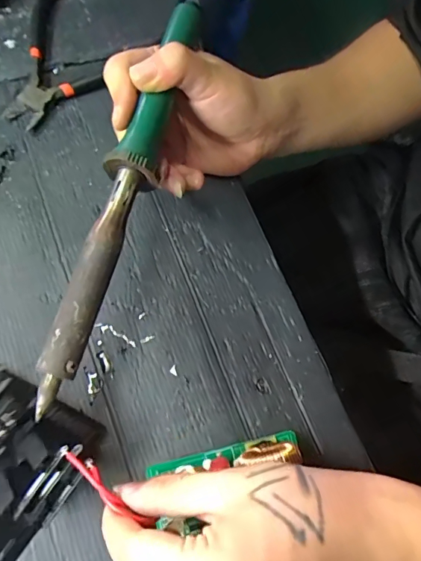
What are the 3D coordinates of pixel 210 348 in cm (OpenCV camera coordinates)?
(0.0, 4.7, 29.8)

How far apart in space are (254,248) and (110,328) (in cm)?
12.0

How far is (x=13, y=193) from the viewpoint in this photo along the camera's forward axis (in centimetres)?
32.9

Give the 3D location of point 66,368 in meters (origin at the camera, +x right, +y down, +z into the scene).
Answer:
(-0.072, 0.044, 0.212)

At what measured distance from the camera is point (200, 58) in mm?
260

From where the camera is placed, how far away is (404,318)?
365 mm

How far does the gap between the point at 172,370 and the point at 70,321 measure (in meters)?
0.097

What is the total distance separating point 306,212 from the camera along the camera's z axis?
1.437ft

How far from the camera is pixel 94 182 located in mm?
335

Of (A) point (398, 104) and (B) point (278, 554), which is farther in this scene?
(A) point (398, 104)

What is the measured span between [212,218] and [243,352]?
0.103 m

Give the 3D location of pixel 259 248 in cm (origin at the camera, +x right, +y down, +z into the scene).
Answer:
(3.6, -2.4, 32.0)

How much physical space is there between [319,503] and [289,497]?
1.2 cm

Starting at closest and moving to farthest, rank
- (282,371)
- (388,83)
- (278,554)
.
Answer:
(278,554)
(282,371)
(388,83)

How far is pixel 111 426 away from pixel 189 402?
0.175 ft

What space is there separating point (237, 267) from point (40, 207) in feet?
0.512

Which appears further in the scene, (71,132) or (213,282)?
(71,132)

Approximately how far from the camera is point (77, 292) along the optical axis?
8.67 inches

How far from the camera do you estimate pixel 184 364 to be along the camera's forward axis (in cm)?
29.3

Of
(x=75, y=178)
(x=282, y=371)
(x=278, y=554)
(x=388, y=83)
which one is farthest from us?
(x=388, y=83)

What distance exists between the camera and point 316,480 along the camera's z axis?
0.627 ft

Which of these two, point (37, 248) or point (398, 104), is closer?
point (37, 248)

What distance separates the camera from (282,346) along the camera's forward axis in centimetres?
30.0
